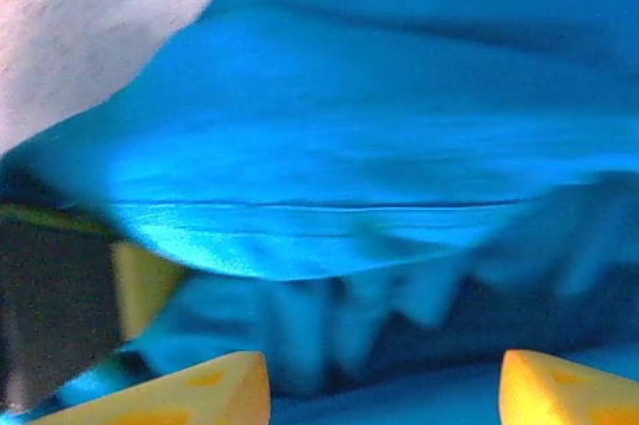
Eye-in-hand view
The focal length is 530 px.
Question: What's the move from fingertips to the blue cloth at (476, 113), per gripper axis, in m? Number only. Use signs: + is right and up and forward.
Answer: [+0.027, +0.023, +0.077]

